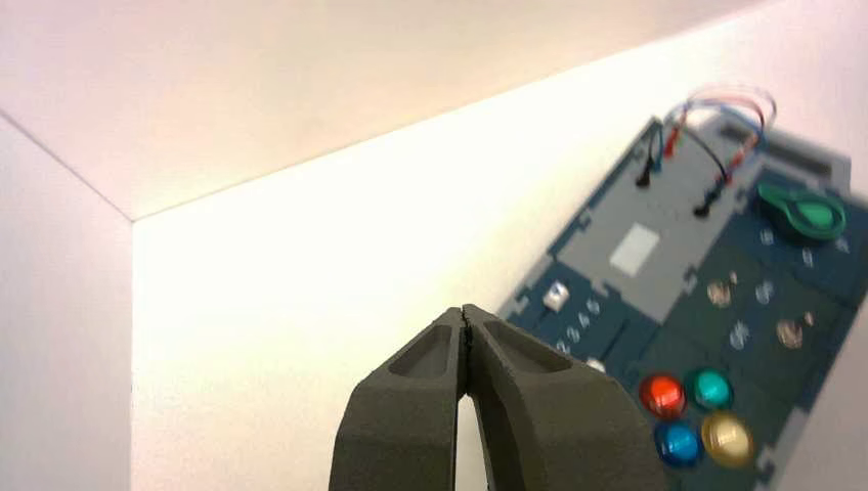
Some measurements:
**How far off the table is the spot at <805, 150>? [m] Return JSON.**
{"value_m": 0.084}

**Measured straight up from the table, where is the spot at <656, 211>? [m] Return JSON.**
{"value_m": 0.084}

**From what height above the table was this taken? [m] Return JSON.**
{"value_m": 0.439}

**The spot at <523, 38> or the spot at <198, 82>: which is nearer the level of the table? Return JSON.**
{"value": "spot at <523, 38>"}

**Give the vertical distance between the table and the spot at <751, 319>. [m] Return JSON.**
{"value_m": 0.085}

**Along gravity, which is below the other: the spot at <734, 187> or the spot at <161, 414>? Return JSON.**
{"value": "spot at <161, 414>"}

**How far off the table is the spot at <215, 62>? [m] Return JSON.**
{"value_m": 0.165}

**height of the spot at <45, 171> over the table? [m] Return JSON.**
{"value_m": 0.130}

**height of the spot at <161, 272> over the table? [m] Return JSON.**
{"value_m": 0.000}

